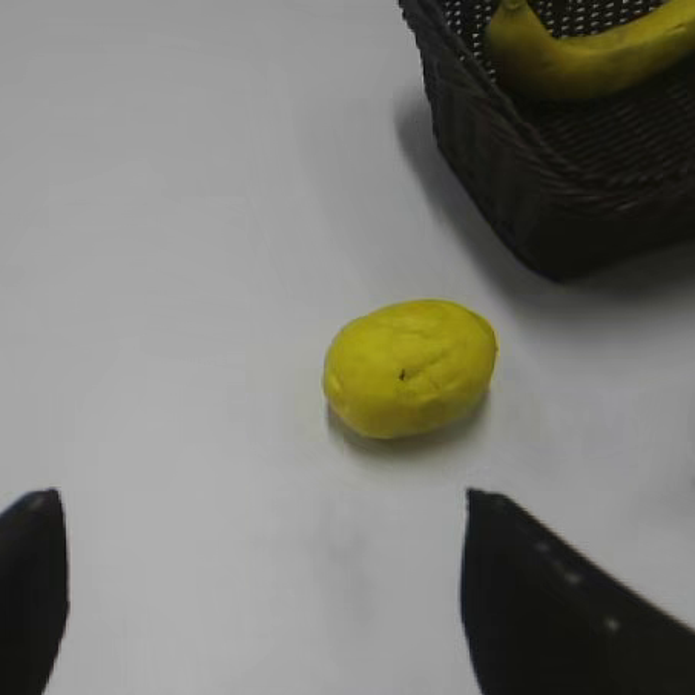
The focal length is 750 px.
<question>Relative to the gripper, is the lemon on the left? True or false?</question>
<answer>false</answer>
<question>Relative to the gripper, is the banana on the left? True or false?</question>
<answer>false</answer>
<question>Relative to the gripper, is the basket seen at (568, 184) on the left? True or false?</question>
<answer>false</answer>
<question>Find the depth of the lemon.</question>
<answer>13.1 inches</answer>
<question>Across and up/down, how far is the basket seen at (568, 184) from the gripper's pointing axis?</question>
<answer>right 5.3 inches and up 0.9 inches</answer>
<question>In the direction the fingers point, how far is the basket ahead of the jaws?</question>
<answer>9.2 inches</answer>
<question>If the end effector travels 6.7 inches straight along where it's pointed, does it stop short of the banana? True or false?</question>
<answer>true</answer>
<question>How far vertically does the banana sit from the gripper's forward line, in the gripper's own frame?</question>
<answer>up 3.1 inches</answer>
